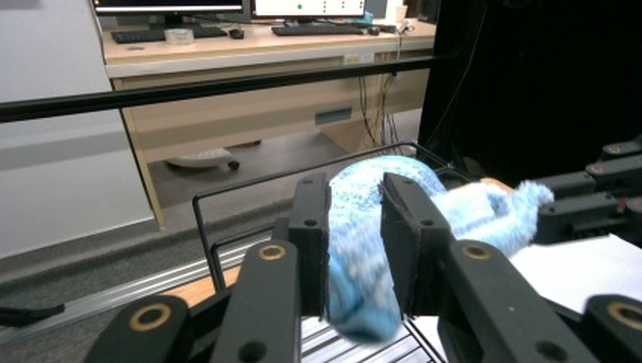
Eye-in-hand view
is the pale wooden desk seen at column 253, row 115 further away than 2 ft from cam
yes
How distant is the point at column 467, row 167 from the pale wooden desk seen at column 253, row 115 (feet)?
3.7
What's the camera's distance to the point at column 53, row 102 (feet)?
2.6
Tell me the distance from the camera to the point at column 77, row 73. Use feet.
3.4
Estimate the camera's range to the point at column 467, row 67. Use feet.
4.6
How much distance lies between the point at column 77, row 73 and the point at column 273, row 61, point to point (feet)?
2.2
Quick one: depth of the point at column 273, row 61 (feet)?
4.4
Range to the point at column 87, row 161 (feet)?
3.8
